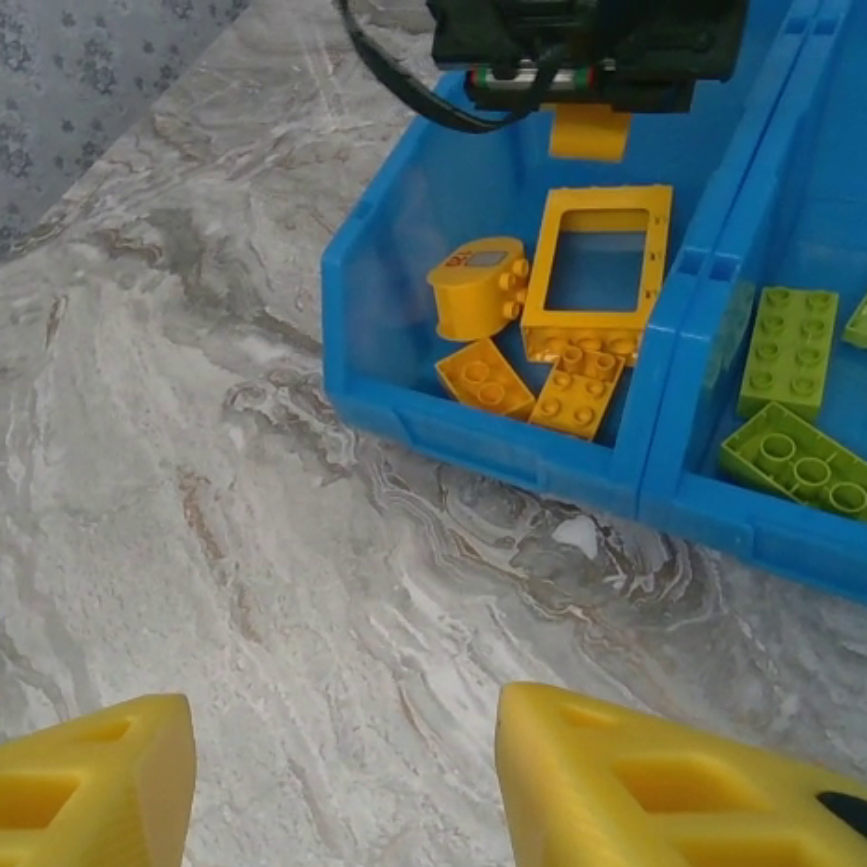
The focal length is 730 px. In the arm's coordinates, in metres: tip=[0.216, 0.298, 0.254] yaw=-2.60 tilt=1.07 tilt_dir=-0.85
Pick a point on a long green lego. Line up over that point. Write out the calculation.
Long green lego: at (776, 454)
Spot straight below the gripper: (539, 864)
Gap right in the image ≈ 0.129 m
Gap up in the image ≈ 0.148 m
Image right, in the arm's axes = (cos(yaw), sin(yaw)) = (cos(-2.60), sin(-2.60)) = (-0.857, -0.516)
Image up, in the arm's axes = (-sin(yaw), cos(yaw)) = (0.516, -0.857)
Move = gap right × image right + gap up × image up = 0.129 × (-0.857, -0.516) + 0.148 × (0.516, -0.857) = (-0.034, -0.193) m
New position = tip + move = (0.216, 0.298) + (-0.034, -0.193) = (0.182, 0.105) m
Length of the move = √((-0.034)² + (-0.193)²) = 0.196 m
Lined up already (within 0.02 m)? 0.196 ≥ 0.02, so no
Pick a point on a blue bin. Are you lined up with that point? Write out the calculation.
Blue bin: at (447, 190)
Spot straight below the gripper: (539, 864)
Gap right in the image ≈ 0.013 m, after correcting for the viewing angle (in raw pixels, the point is left of the landing spot)
Gap up in the image ≈ 0.303 m
Image right, in the arm's axes = (cos(yaw), sin(yaw)) = (cos(-2.60), sin(-2.60)) = (-0.857, -0.516)
Image up, in the arm's axes = (-sin(yaw), cos(yaw)) = (0.516, -0.857)
Move = gap right × image right + gap up × image up = 0.013 × (-0.857, -0.516) + 0.303 × (0.516, -0.857) = (0.145, -0.266) m
New position = tip + move = (0.216, 0.298) + (0.145, -0.266) = (0.361, 0.032) m
Length of the move = √(0.145² + (-0.266)²) = 0.303 m
Lined up (within 0.02 m)? 0.303 ≥ 0.02, so no
